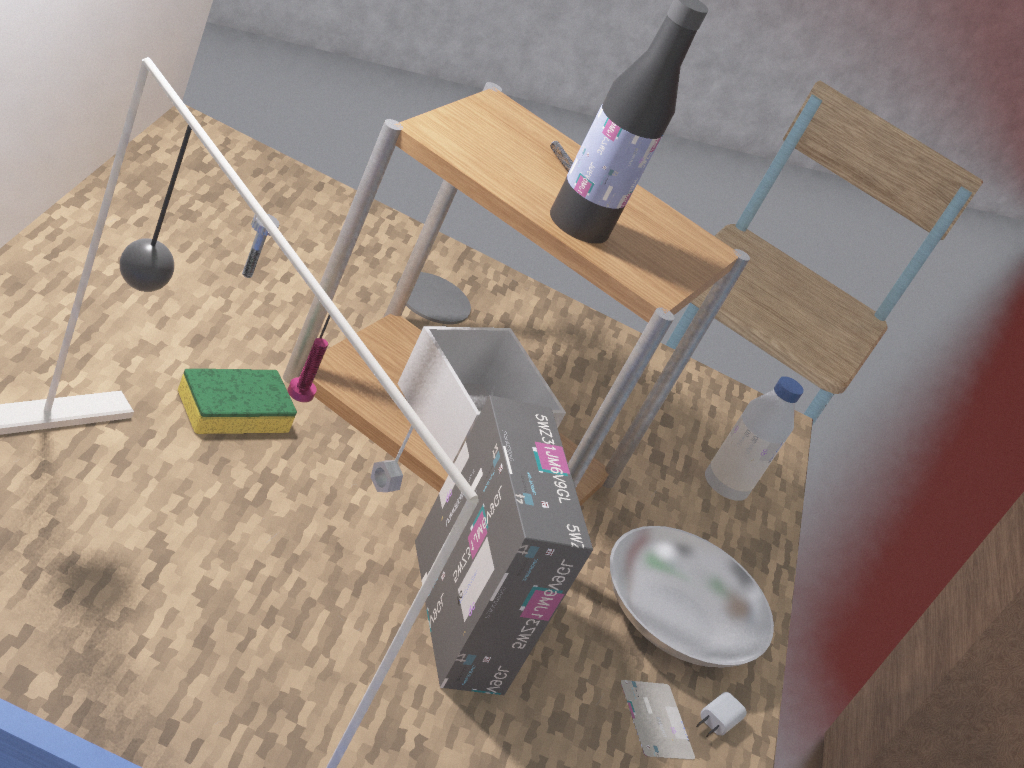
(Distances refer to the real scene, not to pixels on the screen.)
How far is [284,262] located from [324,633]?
1.819 feet

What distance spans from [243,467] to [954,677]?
151.6cm

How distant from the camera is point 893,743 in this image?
256.8cm

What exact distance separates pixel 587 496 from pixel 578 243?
34.5cm

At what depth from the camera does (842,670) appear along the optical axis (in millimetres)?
3079

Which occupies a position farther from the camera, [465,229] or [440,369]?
[465,229]

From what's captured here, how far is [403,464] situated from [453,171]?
0.323 metres

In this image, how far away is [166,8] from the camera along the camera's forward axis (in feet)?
5.424

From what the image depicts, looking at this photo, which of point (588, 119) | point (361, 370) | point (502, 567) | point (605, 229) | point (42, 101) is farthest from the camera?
point (588, 119)

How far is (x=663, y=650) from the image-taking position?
1.412m

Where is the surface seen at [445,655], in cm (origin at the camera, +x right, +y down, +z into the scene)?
(-5.8, 23.9, 129.0)

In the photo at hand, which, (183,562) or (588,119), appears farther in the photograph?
(588,119)

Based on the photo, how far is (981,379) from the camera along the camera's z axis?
14.421 ft

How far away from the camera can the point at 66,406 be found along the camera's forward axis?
4.444 ft

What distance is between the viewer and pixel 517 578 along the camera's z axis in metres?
1.211

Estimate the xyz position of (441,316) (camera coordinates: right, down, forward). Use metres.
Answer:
(-0.083, -0.080, 1.731)

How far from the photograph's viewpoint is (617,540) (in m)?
1.480
